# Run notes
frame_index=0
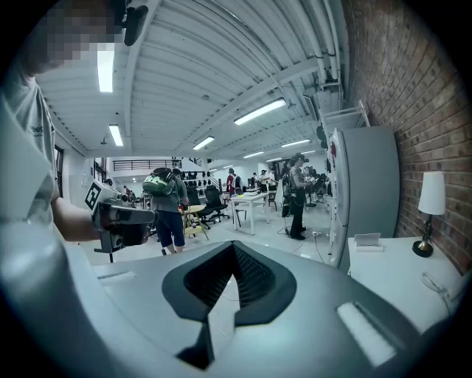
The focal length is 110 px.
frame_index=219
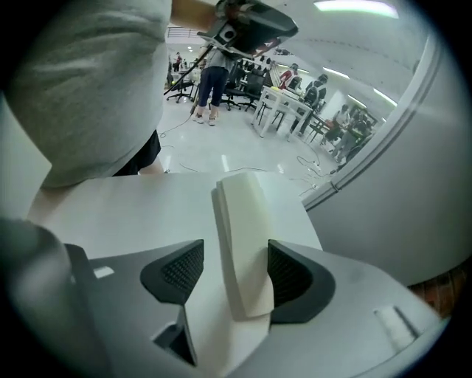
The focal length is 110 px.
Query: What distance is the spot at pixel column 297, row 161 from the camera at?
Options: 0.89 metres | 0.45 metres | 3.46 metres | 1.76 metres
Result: 1.76 metres
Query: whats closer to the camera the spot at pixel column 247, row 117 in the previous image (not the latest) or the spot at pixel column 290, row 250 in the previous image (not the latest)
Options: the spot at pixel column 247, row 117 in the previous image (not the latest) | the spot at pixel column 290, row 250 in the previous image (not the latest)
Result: the spot at pixel column 290, row 250 in the previous image (not the latest)
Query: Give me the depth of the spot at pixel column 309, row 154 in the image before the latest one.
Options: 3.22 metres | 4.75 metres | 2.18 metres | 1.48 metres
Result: 4.75 metres
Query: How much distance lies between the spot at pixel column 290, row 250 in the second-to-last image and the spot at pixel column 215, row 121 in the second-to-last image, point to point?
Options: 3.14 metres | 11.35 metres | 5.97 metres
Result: 3.14 metres
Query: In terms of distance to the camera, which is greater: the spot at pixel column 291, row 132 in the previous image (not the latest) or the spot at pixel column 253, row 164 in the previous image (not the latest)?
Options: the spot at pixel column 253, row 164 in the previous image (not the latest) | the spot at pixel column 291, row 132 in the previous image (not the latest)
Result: the spot at pixel column 253, row 164 in the previous image (not the latest)
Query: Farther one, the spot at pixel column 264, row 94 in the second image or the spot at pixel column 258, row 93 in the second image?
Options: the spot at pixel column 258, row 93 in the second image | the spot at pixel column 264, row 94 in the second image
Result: the spot at pixel column 258, row 93 in the second image
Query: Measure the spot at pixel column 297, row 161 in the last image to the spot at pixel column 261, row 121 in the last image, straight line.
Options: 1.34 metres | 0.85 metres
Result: 1.34 metres
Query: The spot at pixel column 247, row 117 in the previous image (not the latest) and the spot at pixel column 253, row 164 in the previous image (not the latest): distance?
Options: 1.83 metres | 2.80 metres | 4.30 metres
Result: 2.80 metres
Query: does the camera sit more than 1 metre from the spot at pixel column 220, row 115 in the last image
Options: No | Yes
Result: Yes
